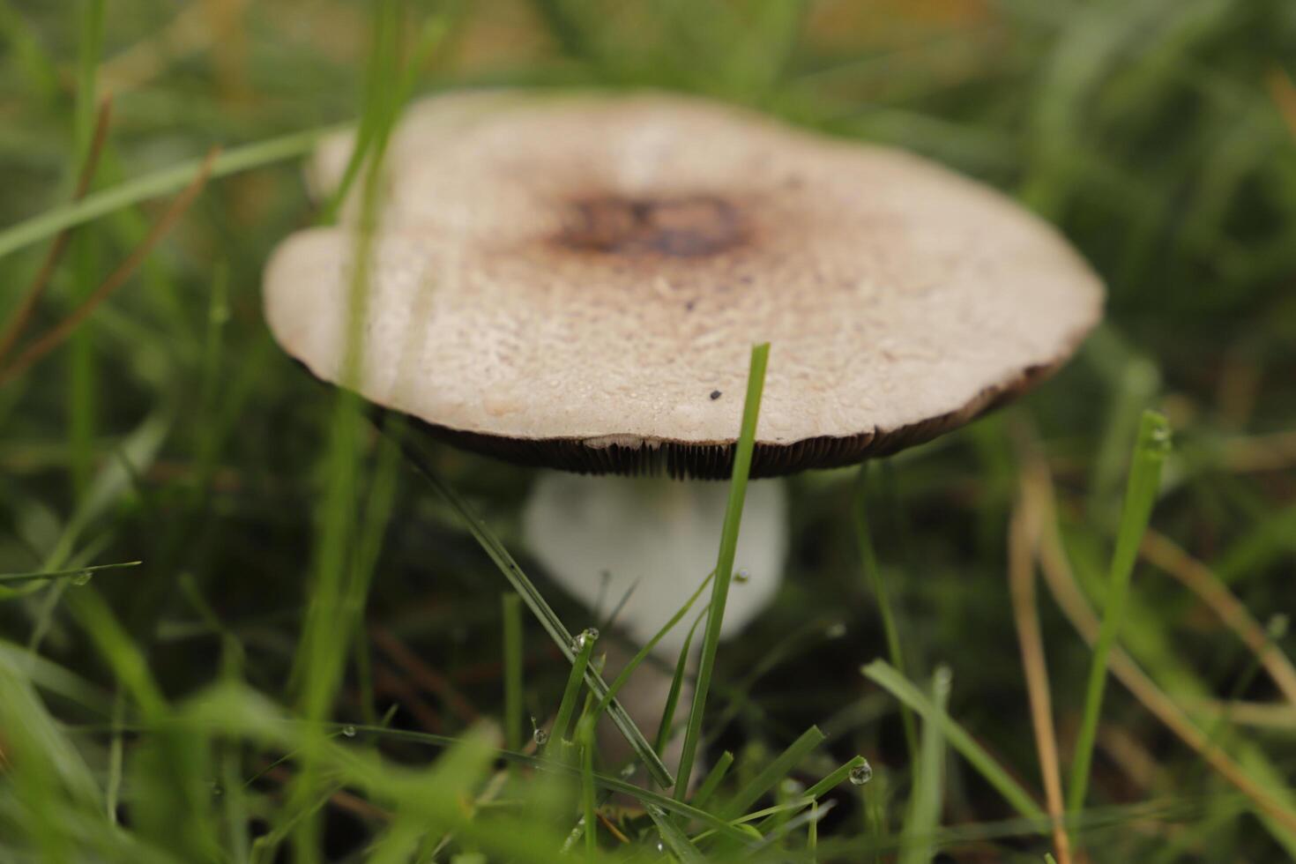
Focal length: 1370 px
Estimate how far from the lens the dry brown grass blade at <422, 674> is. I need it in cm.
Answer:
17.1cm.
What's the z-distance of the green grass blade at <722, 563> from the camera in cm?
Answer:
12.7cm.
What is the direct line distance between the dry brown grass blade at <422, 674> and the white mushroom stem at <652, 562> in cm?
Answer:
3.5cm.
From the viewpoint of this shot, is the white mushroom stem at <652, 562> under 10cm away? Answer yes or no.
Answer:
No.
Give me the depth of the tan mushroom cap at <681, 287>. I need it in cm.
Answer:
14.8cm.
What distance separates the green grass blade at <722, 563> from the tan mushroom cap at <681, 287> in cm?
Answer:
3.5cm.
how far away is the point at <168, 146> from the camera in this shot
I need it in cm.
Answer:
23.0cm.
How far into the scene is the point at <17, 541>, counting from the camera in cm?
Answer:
17.7cm.
